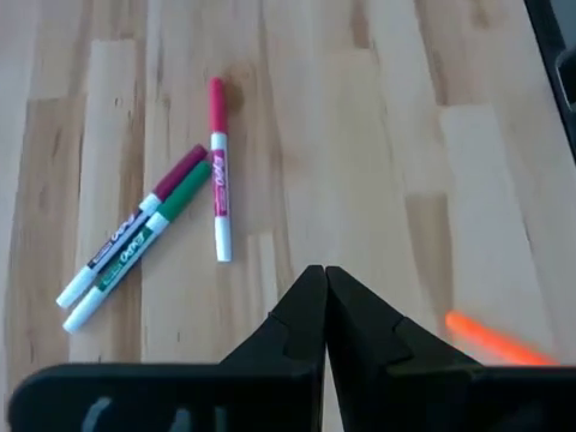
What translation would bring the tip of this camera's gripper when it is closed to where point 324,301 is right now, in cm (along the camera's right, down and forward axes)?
(-0.4, -0.2, -2.8)

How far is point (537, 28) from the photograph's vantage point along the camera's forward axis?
0.316 m

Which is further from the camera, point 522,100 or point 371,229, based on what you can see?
point 522,100

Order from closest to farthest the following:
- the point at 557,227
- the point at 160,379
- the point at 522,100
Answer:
the point at 160,379 < the point at 557,227 < the point at 522,100

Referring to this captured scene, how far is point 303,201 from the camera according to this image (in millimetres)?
272

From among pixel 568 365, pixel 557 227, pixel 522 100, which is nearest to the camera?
pixel 568 365

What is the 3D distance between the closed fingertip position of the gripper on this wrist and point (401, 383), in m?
0.056

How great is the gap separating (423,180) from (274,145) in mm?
110

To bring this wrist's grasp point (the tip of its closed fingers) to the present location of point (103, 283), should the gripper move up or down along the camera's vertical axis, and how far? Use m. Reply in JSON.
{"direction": "down", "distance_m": 0.022}

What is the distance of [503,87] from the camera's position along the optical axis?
0.300 m

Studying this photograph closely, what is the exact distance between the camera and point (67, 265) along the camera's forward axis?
0.257m

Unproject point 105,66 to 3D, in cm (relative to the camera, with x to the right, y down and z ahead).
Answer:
(-14.1, -11.5, 30.1)

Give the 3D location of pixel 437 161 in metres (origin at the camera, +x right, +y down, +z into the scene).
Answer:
(0.109, -0.040, 0.281)

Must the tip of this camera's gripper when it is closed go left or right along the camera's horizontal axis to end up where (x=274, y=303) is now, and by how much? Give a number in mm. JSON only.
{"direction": "left", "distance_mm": 21}

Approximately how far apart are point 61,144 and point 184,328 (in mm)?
161

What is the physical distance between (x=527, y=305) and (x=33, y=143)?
36.2 cm

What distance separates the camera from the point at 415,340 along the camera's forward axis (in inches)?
2.56

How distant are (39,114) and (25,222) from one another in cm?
8.3

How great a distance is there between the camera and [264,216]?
0.268 meters

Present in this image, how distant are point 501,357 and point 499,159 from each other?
13.9 centimetres

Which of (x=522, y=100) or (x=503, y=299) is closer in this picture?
(x=503, y=299)

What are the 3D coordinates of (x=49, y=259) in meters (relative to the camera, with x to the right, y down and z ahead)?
(-0.158, 0.029, 0.258)

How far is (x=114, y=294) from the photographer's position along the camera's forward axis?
0.826ft

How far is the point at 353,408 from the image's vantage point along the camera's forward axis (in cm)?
7.5

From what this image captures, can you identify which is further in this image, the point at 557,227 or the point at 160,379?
the point at 557,227

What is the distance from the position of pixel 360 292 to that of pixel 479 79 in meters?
0.282

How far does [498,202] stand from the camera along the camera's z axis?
0.273 meters
